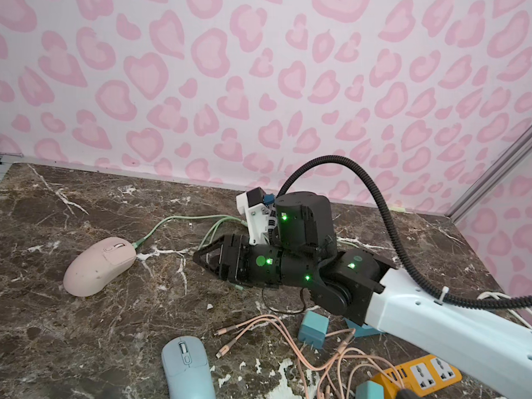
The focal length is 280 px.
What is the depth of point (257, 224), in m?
0.457
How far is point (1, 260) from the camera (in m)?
0.425
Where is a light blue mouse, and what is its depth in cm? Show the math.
Location: (185, 360)
Edge pixels: (168, 386), (211, 379)
Apparent span = sqrt((211 - 168)^2 + (386 - 379)^2) = 44 px
Physical span: about 5.4 cm
Distance from the camera = focal length * physical span / apparent span = 280 * 5.4 / 44 = 34.4 cm
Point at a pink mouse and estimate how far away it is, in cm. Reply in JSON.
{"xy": [108, 257], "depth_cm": 43.7}
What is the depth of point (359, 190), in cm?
78.3
